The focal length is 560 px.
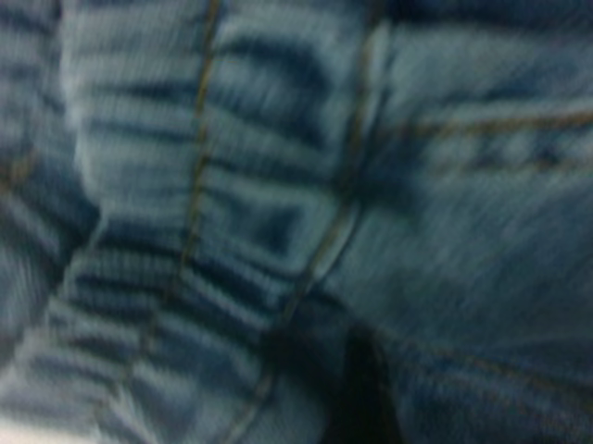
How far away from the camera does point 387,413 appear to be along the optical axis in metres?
0.10

